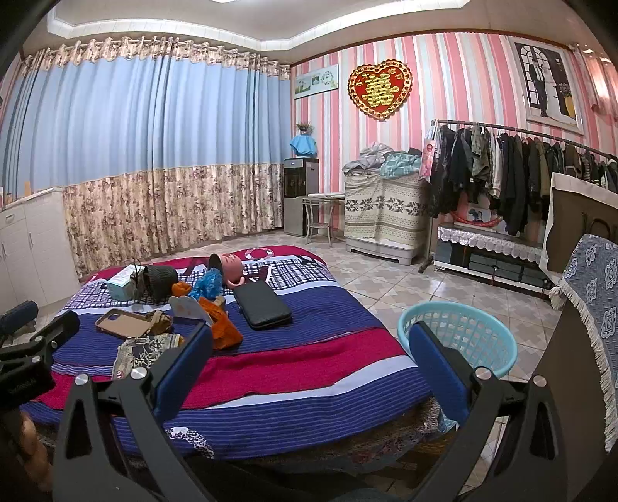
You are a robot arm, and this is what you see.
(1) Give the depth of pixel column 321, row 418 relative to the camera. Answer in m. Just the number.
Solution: 0.23
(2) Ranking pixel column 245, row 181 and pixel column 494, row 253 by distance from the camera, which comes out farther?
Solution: pixel column 245, row 181
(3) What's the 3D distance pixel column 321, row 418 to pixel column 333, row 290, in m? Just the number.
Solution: 0.32
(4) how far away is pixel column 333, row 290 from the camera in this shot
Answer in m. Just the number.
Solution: 0.53
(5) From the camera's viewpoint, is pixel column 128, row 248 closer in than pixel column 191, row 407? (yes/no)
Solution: no
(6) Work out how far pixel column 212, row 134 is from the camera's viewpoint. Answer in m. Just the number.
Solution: 2.38
